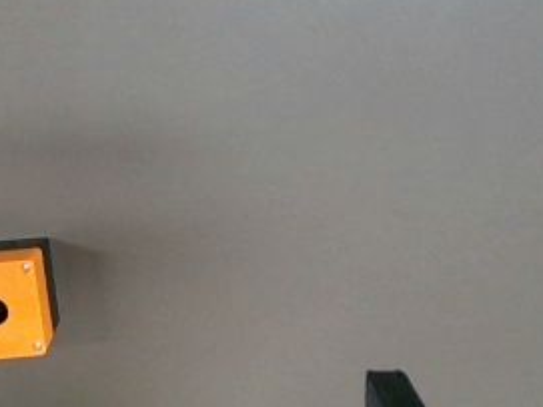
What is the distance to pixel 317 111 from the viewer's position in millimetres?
647

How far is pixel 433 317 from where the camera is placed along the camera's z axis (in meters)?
0.700

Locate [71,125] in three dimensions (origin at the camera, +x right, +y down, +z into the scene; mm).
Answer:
(-167, -65, 631)

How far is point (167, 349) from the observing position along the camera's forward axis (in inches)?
27.03

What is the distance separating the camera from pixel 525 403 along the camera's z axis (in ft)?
2.388

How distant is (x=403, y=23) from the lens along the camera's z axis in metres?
0.636

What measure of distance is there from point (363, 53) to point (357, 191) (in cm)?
11.6

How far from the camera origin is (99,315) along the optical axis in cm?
67.3

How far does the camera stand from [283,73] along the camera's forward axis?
637 millimetres

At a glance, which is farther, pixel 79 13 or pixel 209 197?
pixel 209 197

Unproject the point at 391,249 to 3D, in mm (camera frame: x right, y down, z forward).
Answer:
(100, 37, 682)

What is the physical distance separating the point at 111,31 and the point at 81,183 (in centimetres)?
13.0

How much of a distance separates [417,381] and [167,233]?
0.255 meters

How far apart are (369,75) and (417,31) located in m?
0.053

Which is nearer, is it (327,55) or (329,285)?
(327,55)

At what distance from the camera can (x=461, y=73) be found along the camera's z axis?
2.133 ft

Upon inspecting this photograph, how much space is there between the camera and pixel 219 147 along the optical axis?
0.647 metres

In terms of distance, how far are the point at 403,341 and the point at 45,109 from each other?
366 millimetres

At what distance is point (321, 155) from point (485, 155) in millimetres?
137

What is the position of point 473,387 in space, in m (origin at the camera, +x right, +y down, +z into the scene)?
(0.173, 0.157, 0.720)
